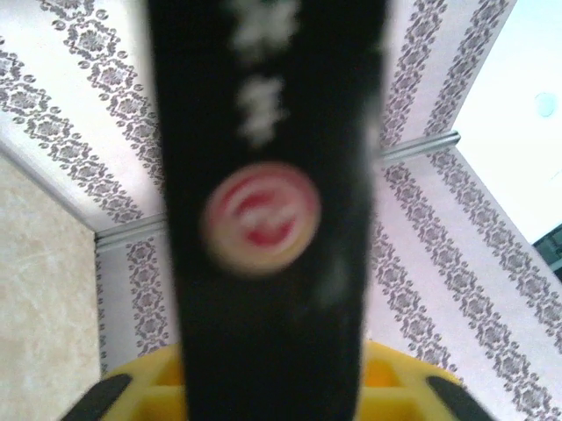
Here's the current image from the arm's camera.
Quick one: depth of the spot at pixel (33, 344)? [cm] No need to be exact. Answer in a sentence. The picture puts the spot at pixel (33, 344) at a depth of 48 centimetres.
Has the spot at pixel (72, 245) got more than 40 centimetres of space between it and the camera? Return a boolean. true
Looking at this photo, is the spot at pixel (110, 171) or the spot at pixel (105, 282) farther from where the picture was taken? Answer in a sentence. From the camera's viewpoint, the farther of the spot at pixel (110, 171) and the spot at pixel (105, 282) is the spot at pixel (105, 282).
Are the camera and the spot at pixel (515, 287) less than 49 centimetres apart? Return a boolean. false
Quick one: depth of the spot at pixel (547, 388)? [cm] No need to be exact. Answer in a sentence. From the lens, the spot at pixel (547, 388) is about 64 centimetres away.
